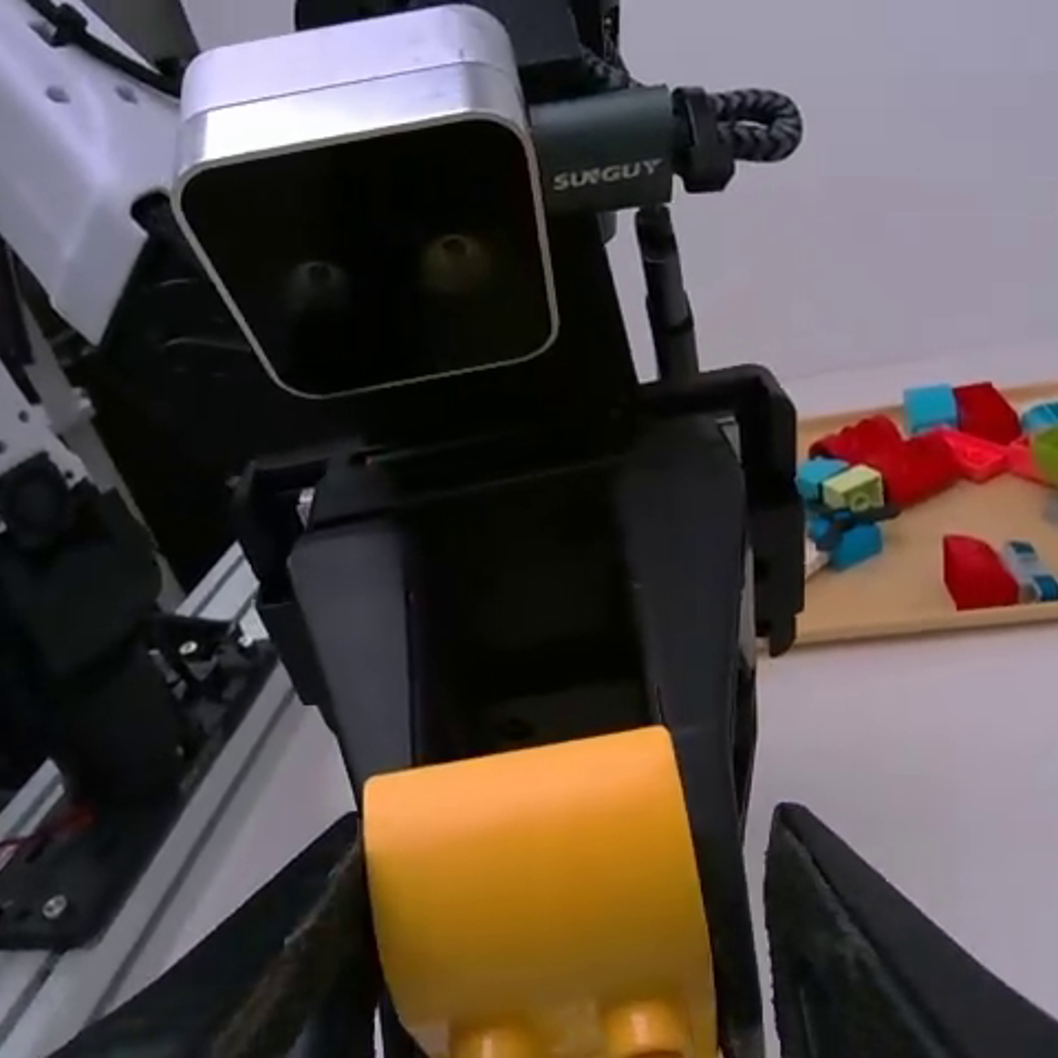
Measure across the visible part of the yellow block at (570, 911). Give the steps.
True size ≈ 3.1 cm
Edges: (380, 945), (697, 889)
Size in the image = √((697 - 380)² + (945 - 889)²) = 322 px
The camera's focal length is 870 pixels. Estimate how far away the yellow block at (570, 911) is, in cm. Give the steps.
Depth = focal length · true size / size in the image = 870 · 3.1 / 322 = 8.4 cm
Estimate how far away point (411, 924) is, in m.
0.083
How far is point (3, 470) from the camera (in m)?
0.348
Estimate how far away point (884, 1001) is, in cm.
6.0
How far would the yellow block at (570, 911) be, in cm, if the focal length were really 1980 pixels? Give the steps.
Depth = focal length · true size / size in the image = 1980 · 3.1 / 322 = 19.1 cm
